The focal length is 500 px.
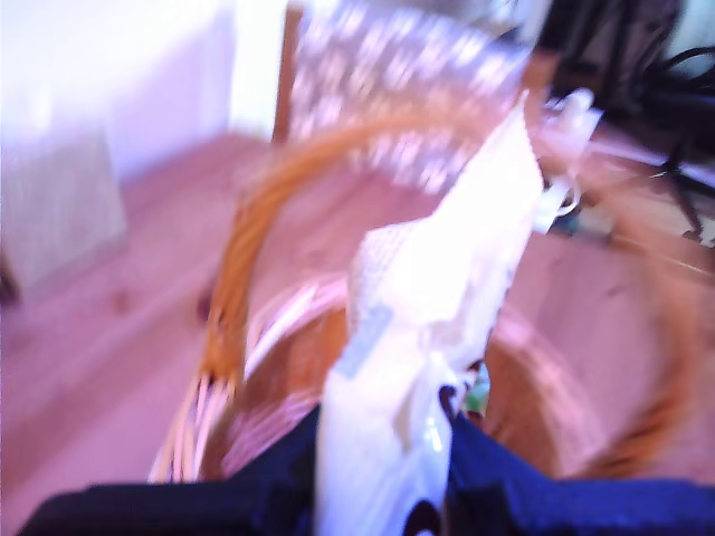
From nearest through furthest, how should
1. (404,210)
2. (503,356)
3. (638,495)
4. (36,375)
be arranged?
(638,495)
(503,356)
(36,375)
(404,210)

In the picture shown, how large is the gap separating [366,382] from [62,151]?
1.341 feet

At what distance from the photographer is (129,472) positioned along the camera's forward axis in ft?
1.043

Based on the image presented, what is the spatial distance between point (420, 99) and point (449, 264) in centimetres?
57.5

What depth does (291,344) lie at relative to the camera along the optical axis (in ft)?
0.933

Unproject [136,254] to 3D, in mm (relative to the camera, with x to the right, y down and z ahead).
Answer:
(-218, -19, 485)

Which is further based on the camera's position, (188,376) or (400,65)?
(400,65)

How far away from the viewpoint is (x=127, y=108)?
1.836 feet

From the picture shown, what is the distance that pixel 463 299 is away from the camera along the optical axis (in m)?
0.097

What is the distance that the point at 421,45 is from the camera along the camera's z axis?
601 millimetres

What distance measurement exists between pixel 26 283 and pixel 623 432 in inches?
19.01

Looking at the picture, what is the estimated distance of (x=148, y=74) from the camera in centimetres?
56.7

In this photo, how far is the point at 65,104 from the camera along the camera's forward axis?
19.38 inches

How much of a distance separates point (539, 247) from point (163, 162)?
1.511 ft

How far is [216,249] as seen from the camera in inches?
19.79

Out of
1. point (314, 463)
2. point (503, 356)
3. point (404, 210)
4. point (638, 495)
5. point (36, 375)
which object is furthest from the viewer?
point (404, 210)

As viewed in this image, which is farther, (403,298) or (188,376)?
(188,376)

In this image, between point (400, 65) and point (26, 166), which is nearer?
point (26, 166)

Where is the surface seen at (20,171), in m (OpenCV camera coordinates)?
(-0.251, -0.075, 0.370)

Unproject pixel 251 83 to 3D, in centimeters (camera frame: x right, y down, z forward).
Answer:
(-15.3, -25.8, 68.5)

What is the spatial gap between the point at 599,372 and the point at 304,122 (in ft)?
1.587

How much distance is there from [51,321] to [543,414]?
1.235 ft

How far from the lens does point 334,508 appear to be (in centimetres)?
7.2
